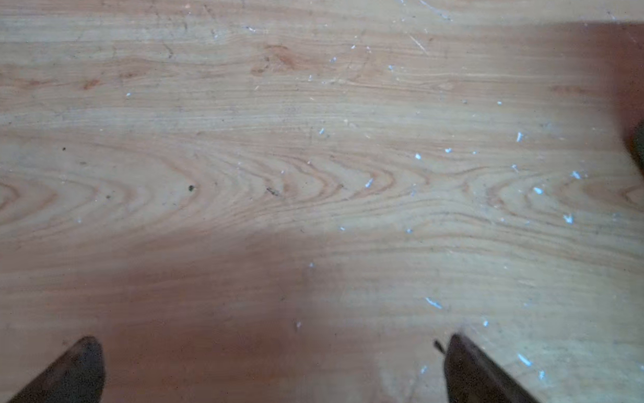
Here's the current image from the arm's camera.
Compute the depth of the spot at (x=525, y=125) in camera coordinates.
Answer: About 22.3 cm
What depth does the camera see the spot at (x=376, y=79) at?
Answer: About 21.7 cm
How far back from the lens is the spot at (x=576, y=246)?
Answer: About 19.6 cm
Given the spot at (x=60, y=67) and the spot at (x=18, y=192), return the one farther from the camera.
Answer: The spot at (x=60, y=67)
